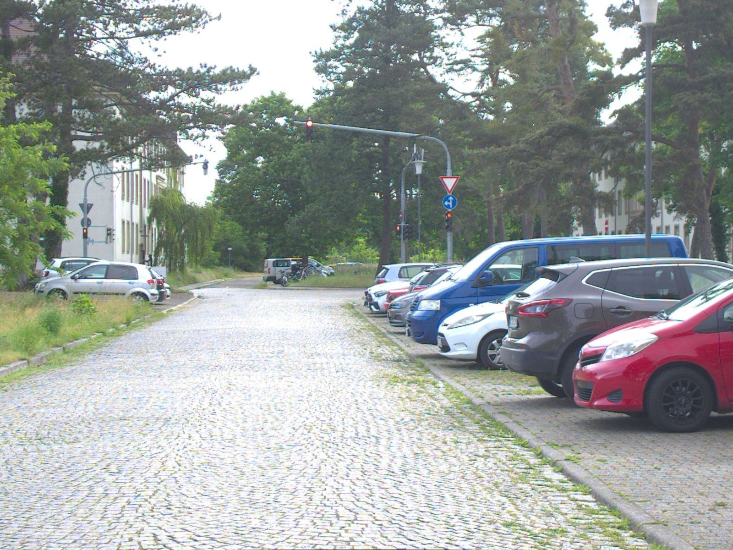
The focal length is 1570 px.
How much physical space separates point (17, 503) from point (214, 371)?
39.0ft

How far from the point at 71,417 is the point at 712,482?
21.9 ft

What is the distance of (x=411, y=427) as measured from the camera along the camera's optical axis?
1454 centimetres

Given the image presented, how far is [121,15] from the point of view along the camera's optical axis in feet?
239

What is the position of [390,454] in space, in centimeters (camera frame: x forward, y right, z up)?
(1237, 18, -140)

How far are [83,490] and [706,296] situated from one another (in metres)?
7.39

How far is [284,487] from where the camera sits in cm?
1046

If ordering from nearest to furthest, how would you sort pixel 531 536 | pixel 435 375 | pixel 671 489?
pixel 531 536, pixel 671 489, pixel 435 375

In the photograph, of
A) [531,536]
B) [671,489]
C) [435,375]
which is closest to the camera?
[531,536]

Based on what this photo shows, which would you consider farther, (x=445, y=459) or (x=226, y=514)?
(x=445, y=459)

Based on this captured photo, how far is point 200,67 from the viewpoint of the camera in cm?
7290

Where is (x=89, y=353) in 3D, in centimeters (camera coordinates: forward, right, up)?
(2704, -478, -134)

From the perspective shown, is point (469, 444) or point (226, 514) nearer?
point (226, 514)

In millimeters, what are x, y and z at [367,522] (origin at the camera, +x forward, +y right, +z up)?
(9099, 7, -1425)

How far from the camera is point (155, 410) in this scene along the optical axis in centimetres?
1561

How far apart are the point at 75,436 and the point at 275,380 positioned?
622cm

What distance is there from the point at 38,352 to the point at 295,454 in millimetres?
13197

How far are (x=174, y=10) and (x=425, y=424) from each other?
191ft

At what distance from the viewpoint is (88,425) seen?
47.6 feet

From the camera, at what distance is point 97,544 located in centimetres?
828

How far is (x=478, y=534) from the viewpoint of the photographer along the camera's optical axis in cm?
882

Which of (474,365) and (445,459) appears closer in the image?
(445,459)

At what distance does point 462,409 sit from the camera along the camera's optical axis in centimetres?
1718
